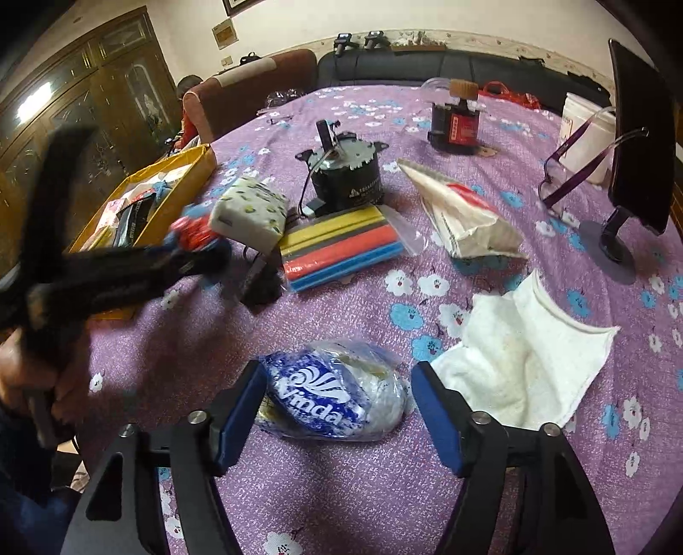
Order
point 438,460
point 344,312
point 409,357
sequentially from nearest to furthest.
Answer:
point 438,460, point 409,357, point 344,312

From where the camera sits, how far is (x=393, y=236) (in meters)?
0.18

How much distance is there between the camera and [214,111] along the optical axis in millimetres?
1054

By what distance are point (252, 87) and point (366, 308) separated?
1.65 meters

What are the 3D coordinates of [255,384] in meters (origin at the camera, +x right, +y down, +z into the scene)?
(-0.034, 0.037, 0.101)

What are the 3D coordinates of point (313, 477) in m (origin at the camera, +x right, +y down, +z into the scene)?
(-0.012, 0.095, 0.112)

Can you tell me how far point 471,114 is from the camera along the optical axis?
21.5cm

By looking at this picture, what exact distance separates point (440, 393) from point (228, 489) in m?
0.13

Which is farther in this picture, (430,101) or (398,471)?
(430,101)

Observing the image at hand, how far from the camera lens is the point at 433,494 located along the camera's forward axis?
95mm

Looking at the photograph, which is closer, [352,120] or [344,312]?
[344,312]

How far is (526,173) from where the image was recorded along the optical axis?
0.726 ft

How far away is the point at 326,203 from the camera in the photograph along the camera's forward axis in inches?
8.34

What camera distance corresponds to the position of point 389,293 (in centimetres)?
17.1

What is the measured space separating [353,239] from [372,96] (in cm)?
52.6

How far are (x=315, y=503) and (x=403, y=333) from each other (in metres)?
0.11

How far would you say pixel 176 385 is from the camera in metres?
0.16

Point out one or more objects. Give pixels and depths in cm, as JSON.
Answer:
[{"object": "purple floral tablecloth", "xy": [342, 491], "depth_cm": 10.5}]
